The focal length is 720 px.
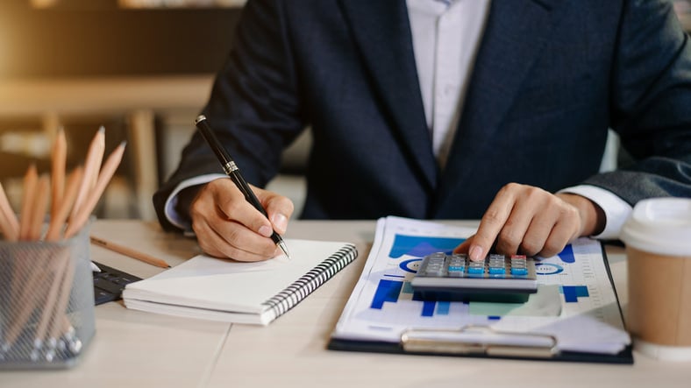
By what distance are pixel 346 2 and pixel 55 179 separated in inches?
28.8

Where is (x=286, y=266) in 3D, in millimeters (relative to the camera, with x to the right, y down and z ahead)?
(-70, 86, 846)

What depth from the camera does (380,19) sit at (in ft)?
4.03

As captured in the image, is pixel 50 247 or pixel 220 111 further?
pixel 220 111

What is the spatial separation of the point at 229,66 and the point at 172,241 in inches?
16.4

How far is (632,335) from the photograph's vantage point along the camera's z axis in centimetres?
63

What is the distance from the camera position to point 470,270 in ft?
2.41

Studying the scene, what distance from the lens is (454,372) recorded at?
61cm

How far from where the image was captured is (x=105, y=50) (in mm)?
3490

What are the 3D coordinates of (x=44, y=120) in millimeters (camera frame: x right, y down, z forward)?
(-1358, -332, 3230)

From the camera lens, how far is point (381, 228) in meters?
1.01

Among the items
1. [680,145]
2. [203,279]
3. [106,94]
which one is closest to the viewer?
[203,279]

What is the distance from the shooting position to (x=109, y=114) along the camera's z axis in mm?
2859

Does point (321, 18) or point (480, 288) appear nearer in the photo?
point (480, 288)

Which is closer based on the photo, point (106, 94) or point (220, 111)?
point (220, 111)

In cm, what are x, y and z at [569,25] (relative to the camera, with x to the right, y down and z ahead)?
(37, -28, 119)

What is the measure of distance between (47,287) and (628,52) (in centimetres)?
98

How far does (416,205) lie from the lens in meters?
1.25

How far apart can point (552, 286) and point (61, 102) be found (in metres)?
2.54

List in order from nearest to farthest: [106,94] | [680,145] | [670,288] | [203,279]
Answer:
1. [670,288]
2. [203,279]
3. [680,145]
4. [106,94]

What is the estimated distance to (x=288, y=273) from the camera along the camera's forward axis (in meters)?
0.82

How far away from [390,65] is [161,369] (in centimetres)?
74

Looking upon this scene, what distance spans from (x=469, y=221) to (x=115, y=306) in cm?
55
